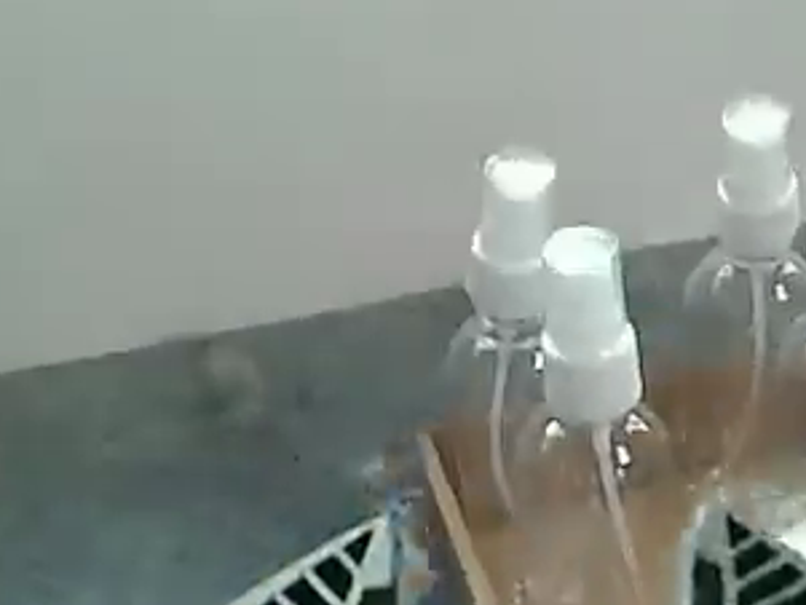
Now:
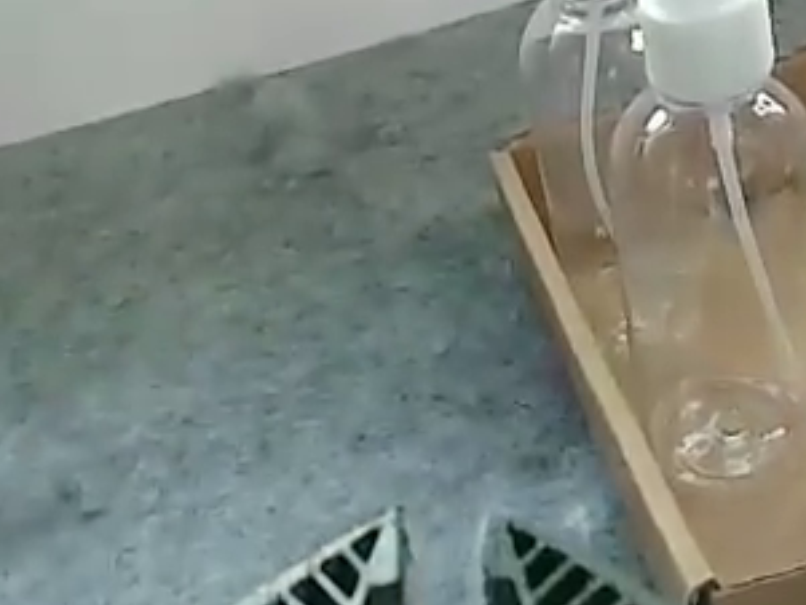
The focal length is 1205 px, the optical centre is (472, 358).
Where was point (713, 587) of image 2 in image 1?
out of view
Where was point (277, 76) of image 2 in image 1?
[221, 336]
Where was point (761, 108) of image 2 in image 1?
[632, 426]
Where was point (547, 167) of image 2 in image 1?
[461, 451]
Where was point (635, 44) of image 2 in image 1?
[537, 363]
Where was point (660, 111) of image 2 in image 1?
[554, 421]
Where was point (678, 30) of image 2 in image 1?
[570, 368]
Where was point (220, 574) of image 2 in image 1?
out of view
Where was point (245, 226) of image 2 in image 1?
[188, 470]
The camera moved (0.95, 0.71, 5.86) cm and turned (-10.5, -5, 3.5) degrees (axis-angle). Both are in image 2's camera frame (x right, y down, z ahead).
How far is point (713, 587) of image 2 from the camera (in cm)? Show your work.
Match in image 1: out of view, so can't triangulate
Depth by eye ≈ 21.6 cm
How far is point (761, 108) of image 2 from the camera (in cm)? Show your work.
Match in image 1: (632, 426)
Lens distortion: small
Corrected for the turn = (632, 426) rotated by (10.5, 5, -3.5) degrees = (739, 190)
Parallax in y = 190 - 108 = 82 px
Pixels from centre = 190 - 358 = -168 px
Depth = (focal length * move down - pixels from centre * move ahead) / parallax = (1205 * 0.71 - (-168) * 5.86) / 82 = (855.55 - (-984.48)) / 82 = 1840.03 / 82 = 22.4 cm
